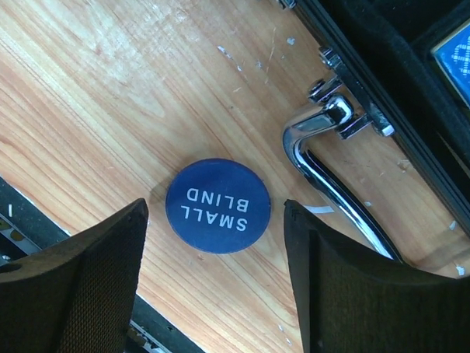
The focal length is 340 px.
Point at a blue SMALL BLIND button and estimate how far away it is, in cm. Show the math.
Pixel: (217, 197)
Opposite edges: (165, 206), (269, 206)
Size in the image = 269 − 165 = 104 px
True size ≈ 4.6 cm
Distance from the camera = focal length × true size / size in the image = 340 × 4.6 / 104 = 15.0 cm
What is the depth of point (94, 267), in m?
0.09
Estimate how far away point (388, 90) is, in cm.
9.5
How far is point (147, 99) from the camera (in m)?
0.14
